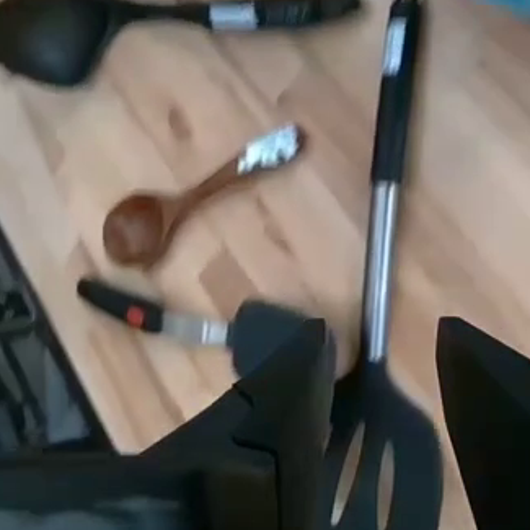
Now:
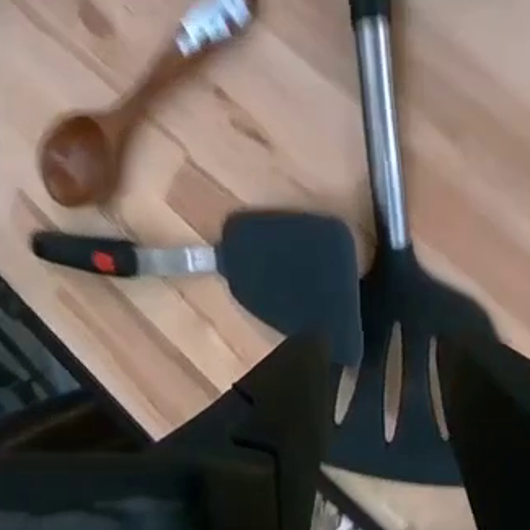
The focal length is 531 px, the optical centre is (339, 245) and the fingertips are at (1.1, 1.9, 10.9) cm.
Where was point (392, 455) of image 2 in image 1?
out of view
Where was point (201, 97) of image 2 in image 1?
[245, 204]
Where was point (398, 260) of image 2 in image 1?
[372, 370]
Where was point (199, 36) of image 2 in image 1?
[254, 159]
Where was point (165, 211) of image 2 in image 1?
[196, 286]
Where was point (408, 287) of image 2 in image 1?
[376, 394]
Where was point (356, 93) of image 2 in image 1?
[364, 232]
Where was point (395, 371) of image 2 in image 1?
[351, 468]
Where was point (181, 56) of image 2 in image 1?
[236, 171]
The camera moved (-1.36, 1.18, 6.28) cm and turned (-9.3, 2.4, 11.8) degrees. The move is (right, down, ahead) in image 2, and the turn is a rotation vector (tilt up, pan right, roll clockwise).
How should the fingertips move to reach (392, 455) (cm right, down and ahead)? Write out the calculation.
Match in image 1: out of view, so can't triangulate
Depth by eye ≈ 26.4 cm
Right of the camera = (x - centre x) × depth / focal length = (392 - 339) × 26.4 / 531 = 2.6 cm
Down from the camera = (y - centre y) × depth / focal length = (455 - 245) × 26.4 / 531 = 10.4 cm
From the fingertips = (right, down, depth) - fingertips = (2.6, 10.4, 26.4) - (1.1, 1.9, 10.9) = (1.5, 8.5, 15.5) cm
If I closed now, would that point be between the fingertips? no
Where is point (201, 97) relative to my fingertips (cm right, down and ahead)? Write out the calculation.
Match in image 1: (245, 204)
Lens distortion: small
Corrected for the turn = (245, 204) rotated by (9.3, -2.4, -11.8) degrees = (204, 139)
Parallax in y = 139 - 97 = 42 px
Pixels from centre = 139 - 245 = -106 px
Depth = (focal length × move down - pixels from centre × move ahead) / parallax = (531 × 1.18 - (-106) × 6.28) / 42 = (626.58 - (-665.68)) / 42 = 1292.26 / 42 = 30.8 cm
Right of the camera = (x - centre x) × depth / focal length = (201 - 339) × 30.8 / 531 = -8.0 cm
Down from the camera = (y - centre y) × depth / focal length = (97 - 245) × 30.8 / 531 = -8.6 cm
From the fingertips = (right, down, depth) - fingertips = (-8.0, -8.6, 30.8) - (1.1, 1.9, 10.9) = (-9.1, -10.5, 19.9) cm
If I closed now, would that point be between the fingertips? no
